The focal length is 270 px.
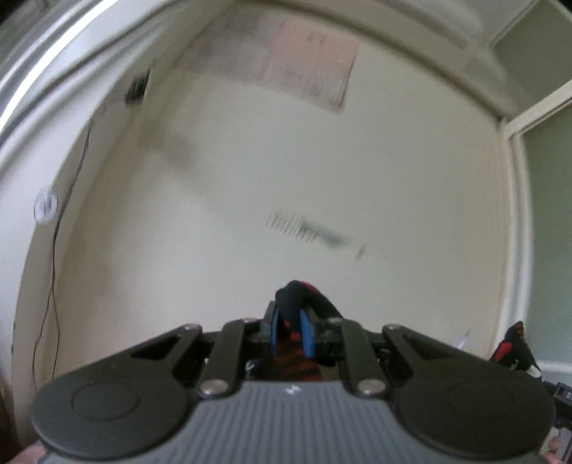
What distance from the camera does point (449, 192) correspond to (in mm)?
719

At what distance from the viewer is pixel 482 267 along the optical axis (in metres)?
0.696

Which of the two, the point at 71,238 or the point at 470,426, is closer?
the point at 470,426

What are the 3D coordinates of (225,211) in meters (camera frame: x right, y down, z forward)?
(-0.150, -0.073, 0.601)

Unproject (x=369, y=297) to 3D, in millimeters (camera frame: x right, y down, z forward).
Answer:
(190, 133, 615)

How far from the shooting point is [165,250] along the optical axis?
562mm

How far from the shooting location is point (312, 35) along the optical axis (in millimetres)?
771

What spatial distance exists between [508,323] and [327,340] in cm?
97.5

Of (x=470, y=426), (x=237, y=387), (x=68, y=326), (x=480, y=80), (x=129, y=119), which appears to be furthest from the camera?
(x=480, y=80)

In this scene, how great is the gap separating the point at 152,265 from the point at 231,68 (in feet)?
2.060

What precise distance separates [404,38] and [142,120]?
96.8cm

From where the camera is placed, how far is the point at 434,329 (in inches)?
24.73

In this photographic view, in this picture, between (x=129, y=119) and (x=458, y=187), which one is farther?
(x=458, y=187)

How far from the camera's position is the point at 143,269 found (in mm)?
546

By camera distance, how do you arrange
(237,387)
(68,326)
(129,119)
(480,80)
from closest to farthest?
(237,387) → (68,326) → (129,119) → (480,80)

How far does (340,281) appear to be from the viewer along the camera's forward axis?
611 millimetres

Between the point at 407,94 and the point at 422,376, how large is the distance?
98.5cm

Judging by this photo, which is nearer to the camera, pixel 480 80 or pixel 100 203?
pixel 100 203

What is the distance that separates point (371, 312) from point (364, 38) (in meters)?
1.012

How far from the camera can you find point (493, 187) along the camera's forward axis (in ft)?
2.534

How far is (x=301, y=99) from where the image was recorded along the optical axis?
0.701 m

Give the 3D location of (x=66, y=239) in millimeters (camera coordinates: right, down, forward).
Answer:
(-577, -9, 503)

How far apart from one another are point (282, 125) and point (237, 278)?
41.8 centimetres
